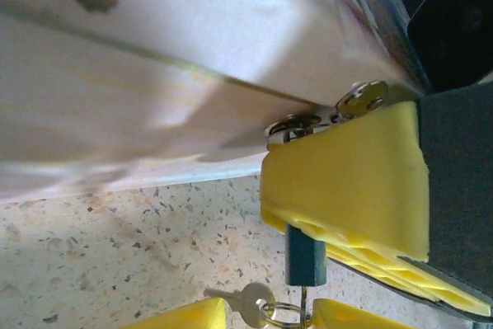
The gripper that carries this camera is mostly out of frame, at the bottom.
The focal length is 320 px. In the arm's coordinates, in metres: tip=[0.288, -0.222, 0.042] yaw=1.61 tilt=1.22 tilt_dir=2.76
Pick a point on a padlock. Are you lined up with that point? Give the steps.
Padlock: at (306, 257)
Spot straight below the gripper: (268, 315)
Gap right in the picture: about -0.007 m (measured parallel to the ground, though from here the point appears right of the landing spot)
Gap up in the picture: about 0.011 m
Picture right, in the arm's axes = (cos(yaw), sin(yaw)) = (cos(1.61), sin(1.61)) = (-0.039, 0.999)
Picture up, in the arm's axes = (-sin(yaw), cos(yaw)) = (-0.999, -0.039)
Move = gap right * picture right + gap up * picture up = -0.007 * (-0.039, 0.999) + 0.011 * (-0.999, -0.039) = (-0.011, -0.007) m
Goal = tip + move = (0.288, -0.222) + (-0.011, -0.007) = (0.277, -0.229) m
Distance to move = sqrt((-0.011)^2 + (-0.007)^2) = 0.013 m
Lined up (within 0.02 m)? 0.013 < 0.02, so yes
